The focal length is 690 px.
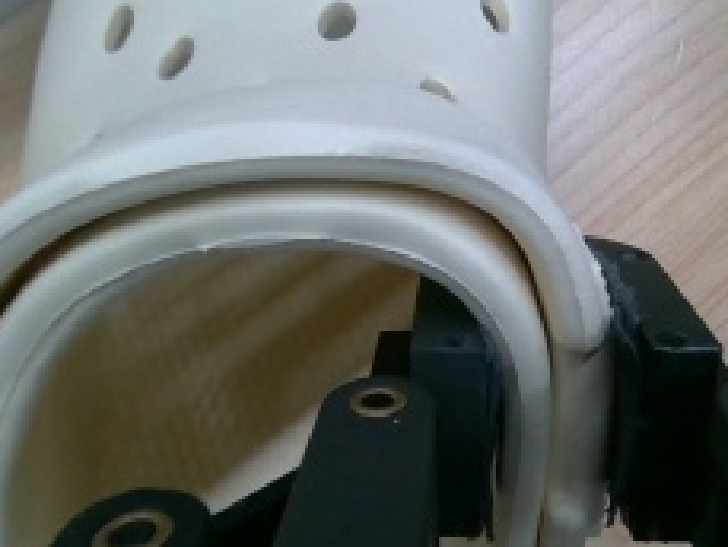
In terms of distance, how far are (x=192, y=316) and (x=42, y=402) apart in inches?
2.99

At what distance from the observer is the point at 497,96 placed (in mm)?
107

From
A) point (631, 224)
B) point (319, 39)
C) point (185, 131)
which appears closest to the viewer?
point (185, 131)

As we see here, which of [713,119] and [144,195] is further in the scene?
[713,119]

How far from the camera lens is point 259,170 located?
0.249 ft

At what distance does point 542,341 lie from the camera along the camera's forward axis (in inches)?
3.27

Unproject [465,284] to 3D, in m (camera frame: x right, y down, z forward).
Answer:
(0.012, 0.001, 0.080)

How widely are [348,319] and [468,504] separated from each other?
0.295ft

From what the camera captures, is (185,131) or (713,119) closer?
(185,131)

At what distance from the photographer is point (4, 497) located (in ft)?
0.300

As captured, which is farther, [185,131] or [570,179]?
[570,179]

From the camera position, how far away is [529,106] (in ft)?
0.384

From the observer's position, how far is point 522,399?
0.275ft

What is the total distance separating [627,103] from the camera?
0.178m

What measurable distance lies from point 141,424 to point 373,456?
0.110 m

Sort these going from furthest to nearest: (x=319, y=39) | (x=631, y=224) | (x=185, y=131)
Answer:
(x=631, y=224) > (x=319, y=39) > (x=185, y=131)

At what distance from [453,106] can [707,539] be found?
0.060m

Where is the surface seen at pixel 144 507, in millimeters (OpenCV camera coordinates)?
(-20, 21, 65)

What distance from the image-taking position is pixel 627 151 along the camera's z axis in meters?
0.175

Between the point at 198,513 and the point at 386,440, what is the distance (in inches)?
0.72

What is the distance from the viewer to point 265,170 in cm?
7.6

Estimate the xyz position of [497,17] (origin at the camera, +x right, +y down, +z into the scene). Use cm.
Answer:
(2.4, -4.5, 12.0)

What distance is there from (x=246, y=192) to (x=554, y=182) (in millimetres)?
114
